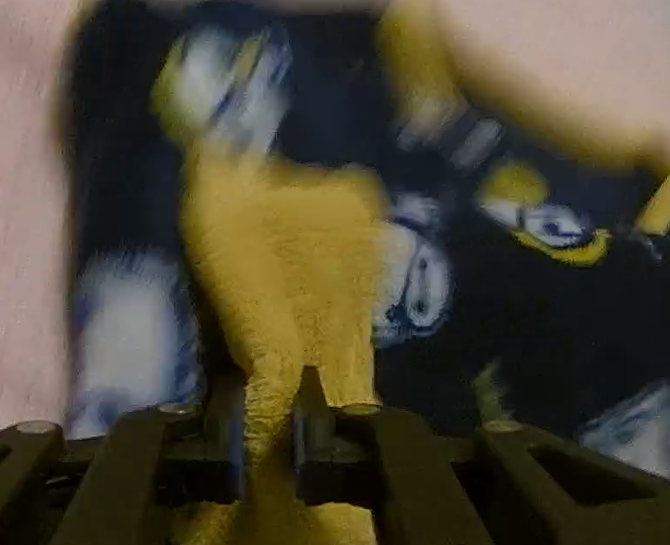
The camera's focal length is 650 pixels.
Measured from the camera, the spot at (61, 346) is 17.3 centimeters away.
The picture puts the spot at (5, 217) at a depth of 18.3 centimeters.
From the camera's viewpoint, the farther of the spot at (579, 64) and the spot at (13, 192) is the spot at (579, 64).
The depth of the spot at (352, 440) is 10.4 centimeters.
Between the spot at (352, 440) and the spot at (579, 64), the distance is 43.7 centimeters.
